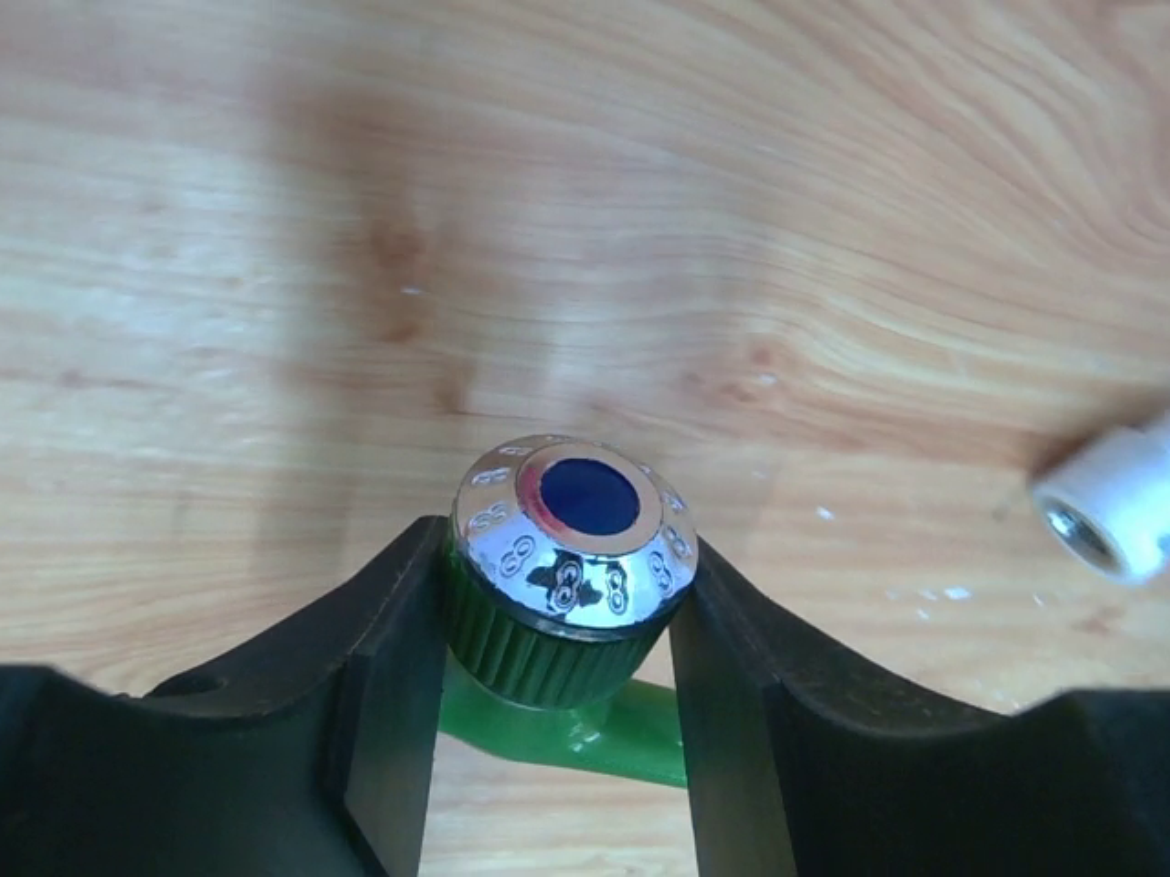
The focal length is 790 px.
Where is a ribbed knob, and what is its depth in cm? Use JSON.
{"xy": [569, 565], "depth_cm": 11.3}
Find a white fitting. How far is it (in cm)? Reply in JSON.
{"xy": [1156, 497], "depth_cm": 21.3}
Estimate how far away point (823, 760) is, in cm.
5.8
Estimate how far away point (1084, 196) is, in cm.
20.0
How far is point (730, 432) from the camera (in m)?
0.206
